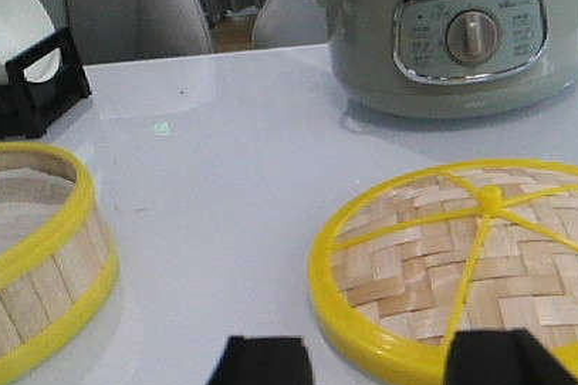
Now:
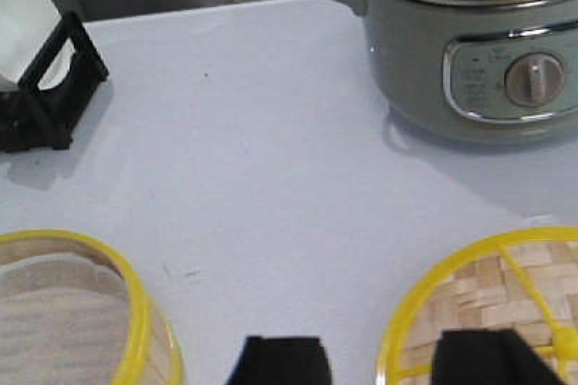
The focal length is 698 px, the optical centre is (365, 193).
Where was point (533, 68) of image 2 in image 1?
[470, 25]
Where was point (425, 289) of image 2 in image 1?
[364, 199]
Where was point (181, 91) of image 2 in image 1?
[156, 103]
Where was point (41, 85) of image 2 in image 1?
[27, 75]
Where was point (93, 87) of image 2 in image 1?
[73, 100]
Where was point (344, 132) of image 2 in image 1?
[304, 122]
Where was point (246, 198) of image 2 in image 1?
[204, 163]
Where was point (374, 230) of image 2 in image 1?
[322, 179]
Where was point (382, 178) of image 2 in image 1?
[335, 148]
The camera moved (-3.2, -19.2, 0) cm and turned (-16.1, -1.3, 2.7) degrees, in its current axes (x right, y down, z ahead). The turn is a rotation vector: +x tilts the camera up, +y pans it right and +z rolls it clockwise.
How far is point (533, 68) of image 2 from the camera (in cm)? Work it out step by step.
In image 1: (470, 25)
Lens distortion: small
Without the rotation = (470, 25) rotated by (16.1, 1.3, -2.7) degrees = (486, -211)
Parallax in y = -211 - 68 = -279 px
Pixels from centre = -211 - 193 = -404 px
Depth = (focal length × move down - pixels from centre × move ahead) / parallax = (698 × (-19.2) - (-404) × 0) / (-279) = (-13401.6 - 0) / (-279) = -13401.6 / (-279) = 48.0 cm
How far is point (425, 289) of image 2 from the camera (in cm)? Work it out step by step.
In image 1: (364, 199)
Lens distortion: small
Without the rotation = (364, 199) rotated by (16.1, 1.3, -2.7) degrees = (376, -2)
Parallax in y = -2 - 289 = -291 px
Pixels from centre = -2 - 193 = -195 px
Depth = (focal length × move down - pixels from centre × move ahead) / parallax = (698 × (-19.2) - (-195) × 0) / (-291) = (-13401.6 - 0) / (-291) = -13401.6 / (-291) = 46.1 cm
